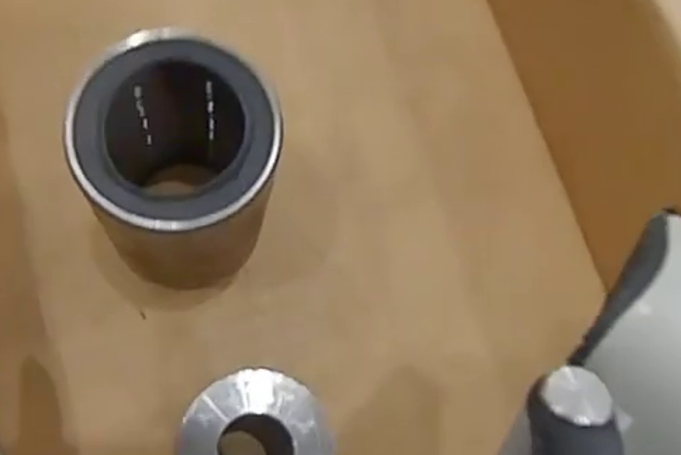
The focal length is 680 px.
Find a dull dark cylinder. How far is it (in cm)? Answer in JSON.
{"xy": [172, 131], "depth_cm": 18.9}
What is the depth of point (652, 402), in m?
0.08
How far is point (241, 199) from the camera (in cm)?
15.3
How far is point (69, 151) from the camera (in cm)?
15.3
